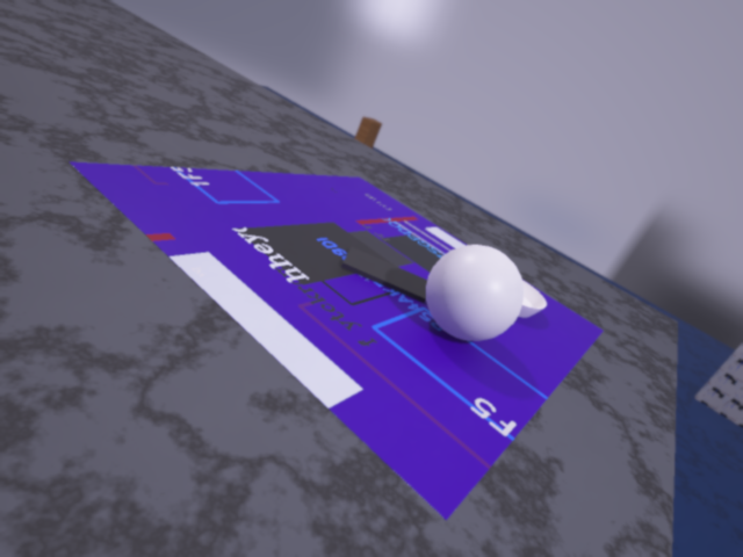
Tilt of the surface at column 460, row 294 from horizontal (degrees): 79 deg
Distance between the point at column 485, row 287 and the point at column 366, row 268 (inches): 3.6 inches
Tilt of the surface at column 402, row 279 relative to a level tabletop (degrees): 0 deg
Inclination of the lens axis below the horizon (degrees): 24 deg
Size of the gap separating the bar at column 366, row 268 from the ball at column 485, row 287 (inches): 0.4 inches
